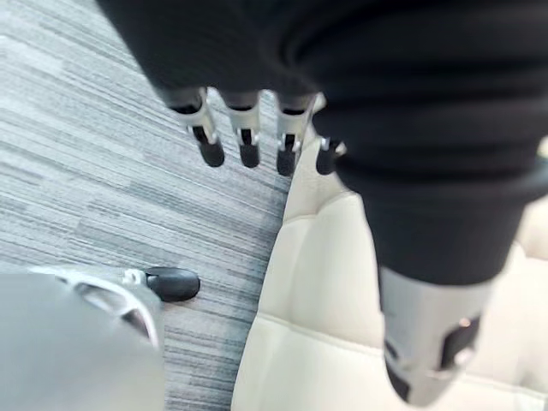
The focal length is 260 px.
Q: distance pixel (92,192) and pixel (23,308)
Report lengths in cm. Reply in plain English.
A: From pixel (92,192) to pixel (23,308) it is 43.0 centimetres.
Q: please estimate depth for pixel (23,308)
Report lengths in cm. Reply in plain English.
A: The distance between the lens and pixel (23,308) is 15.6 centimetres.
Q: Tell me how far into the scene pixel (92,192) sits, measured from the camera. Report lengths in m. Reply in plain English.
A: Pixel (92,192) appears at a camera distance of 0.515 metres.
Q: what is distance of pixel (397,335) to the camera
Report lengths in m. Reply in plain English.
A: From the lens, pixel (397,335) is about 0.086 metres away.
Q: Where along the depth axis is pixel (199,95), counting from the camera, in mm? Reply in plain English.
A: The distance between the lens and pixel (199,95) is 102 millimetres.
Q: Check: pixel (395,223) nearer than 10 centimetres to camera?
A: Yes
